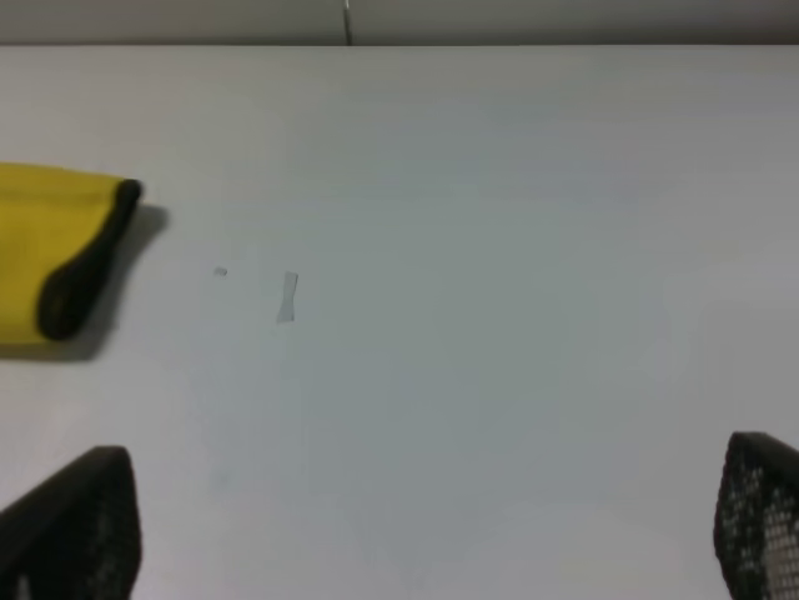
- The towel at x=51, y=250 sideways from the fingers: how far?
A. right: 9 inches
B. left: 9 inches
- B
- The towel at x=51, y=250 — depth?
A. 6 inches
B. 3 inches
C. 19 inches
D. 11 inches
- C
